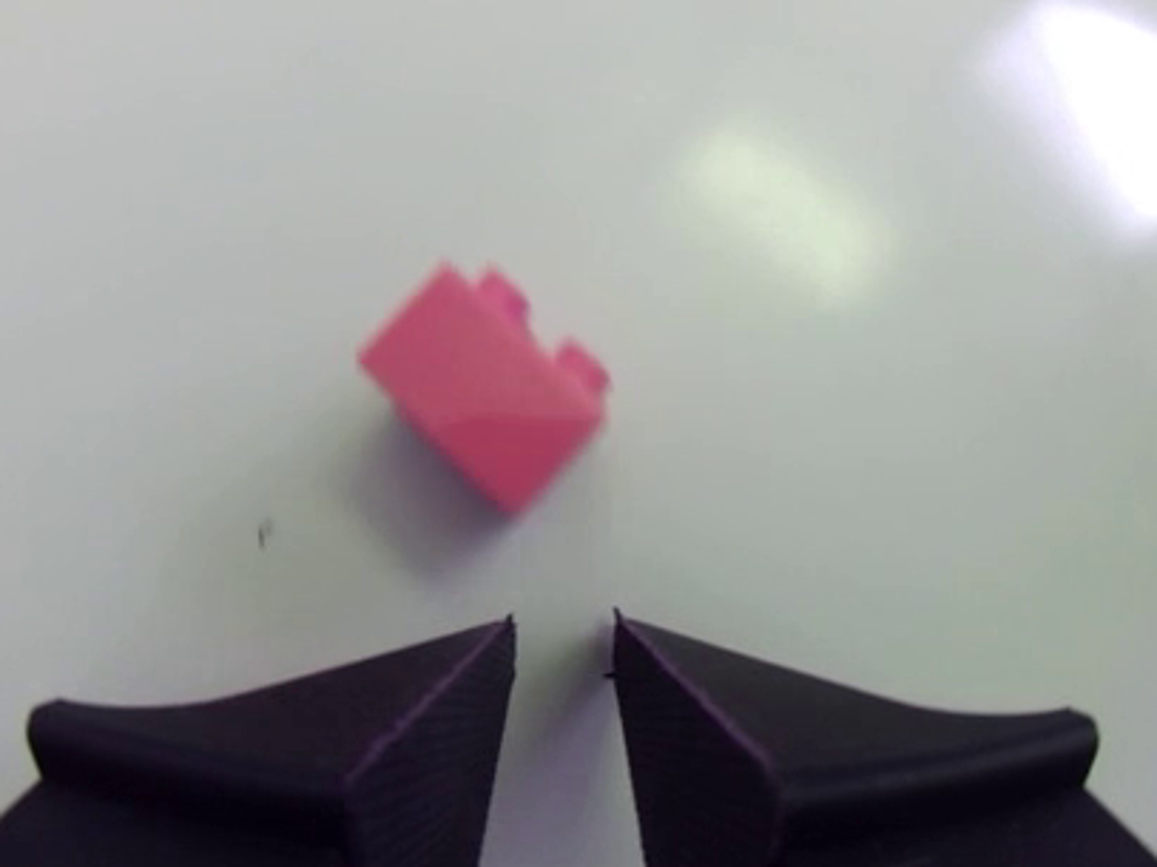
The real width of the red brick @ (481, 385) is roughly 2.1 cm.
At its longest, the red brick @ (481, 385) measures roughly 3.2 cm.
